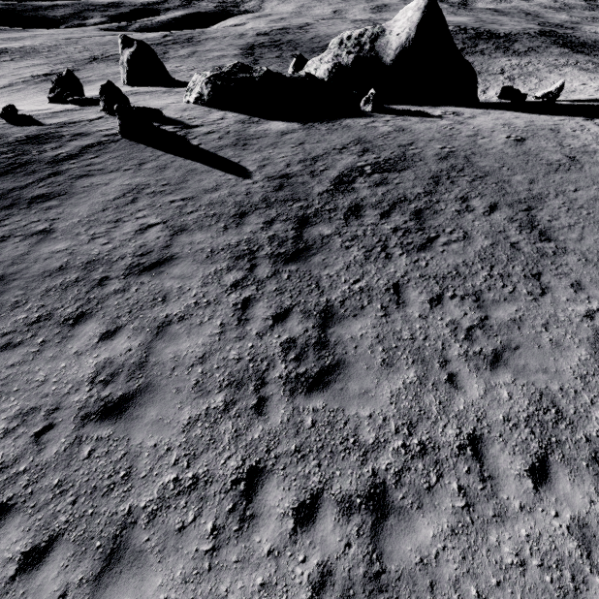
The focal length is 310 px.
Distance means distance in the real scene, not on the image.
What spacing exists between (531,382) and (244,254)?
25.7 ft

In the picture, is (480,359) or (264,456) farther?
(480,359)

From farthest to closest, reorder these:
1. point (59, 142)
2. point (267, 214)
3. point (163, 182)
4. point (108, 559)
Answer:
point (59, 142)
point (163, 182)
point (267, 214)
point (108, 559)

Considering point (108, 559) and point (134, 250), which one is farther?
point (134, 250)

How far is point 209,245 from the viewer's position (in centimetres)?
965

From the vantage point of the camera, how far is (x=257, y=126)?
1674 centimetres

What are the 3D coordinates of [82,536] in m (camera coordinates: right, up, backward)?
(-3.38, -3.70, -4.84)

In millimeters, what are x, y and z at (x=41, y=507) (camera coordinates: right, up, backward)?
(-4241, -3412, -5083)

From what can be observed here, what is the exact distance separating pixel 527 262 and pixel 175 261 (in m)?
10.5

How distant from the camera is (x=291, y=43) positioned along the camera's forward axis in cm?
5717

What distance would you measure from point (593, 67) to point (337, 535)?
7409 cm

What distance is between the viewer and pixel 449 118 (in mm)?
18806

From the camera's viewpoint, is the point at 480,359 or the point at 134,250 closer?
the point at 480,359

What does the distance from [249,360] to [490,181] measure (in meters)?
12.3

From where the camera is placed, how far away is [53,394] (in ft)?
21.0

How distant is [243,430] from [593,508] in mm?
5986

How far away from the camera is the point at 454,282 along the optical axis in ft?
28.6

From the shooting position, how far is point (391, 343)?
733cm

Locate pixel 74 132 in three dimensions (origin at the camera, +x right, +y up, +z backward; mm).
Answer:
(-11097, 8228, -15142)

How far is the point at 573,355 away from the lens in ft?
23.4

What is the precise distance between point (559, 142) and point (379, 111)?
10.2 m

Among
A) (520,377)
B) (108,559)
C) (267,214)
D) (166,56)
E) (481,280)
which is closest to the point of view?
(108,559)

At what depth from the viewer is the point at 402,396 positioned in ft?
21.1
